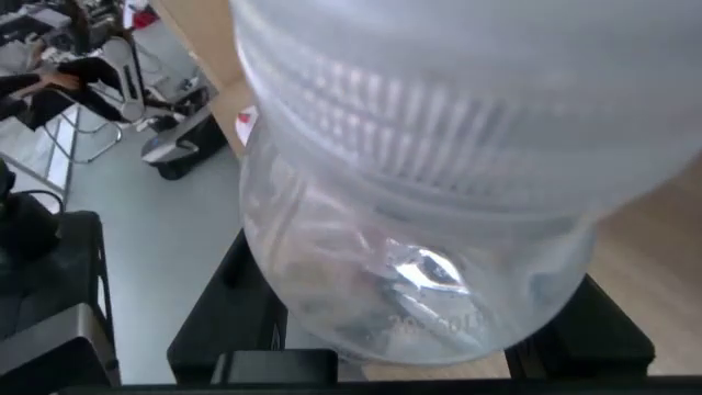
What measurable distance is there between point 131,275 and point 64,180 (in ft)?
4.08

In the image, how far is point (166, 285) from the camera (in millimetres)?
1553

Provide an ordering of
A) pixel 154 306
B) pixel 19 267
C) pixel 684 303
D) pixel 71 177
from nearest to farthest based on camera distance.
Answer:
pixel 684 303
pixel 19 267
pixel 154 306
pixel 71 177

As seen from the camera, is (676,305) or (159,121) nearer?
(676,305)

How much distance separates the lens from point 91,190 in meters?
2.30

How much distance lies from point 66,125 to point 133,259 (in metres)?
1.76

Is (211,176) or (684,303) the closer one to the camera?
(684,303)

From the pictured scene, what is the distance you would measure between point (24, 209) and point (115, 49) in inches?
60.34

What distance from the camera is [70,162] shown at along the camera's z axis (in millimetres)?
2576

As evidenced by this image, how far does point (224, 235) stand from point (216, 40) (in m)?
0.99

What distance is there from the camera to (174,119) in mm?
1963

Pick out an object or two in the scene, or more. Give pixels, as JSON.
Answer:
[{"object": "bottle", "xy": [440, 188]}]

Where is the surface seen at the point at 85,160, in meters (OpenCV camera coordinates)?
(-1.920, -0.258, 2.574)

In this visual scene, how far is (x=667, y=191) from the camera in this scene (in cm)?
36.2

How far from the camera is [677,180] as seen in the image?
1.190ft

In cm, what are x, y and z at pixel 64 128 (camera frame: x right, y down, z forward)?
(-219.5, -51.6, 272.7)

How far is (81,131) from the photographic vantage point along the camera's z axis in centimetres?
282.7

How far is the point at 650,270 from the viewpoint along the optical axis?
0.33 m
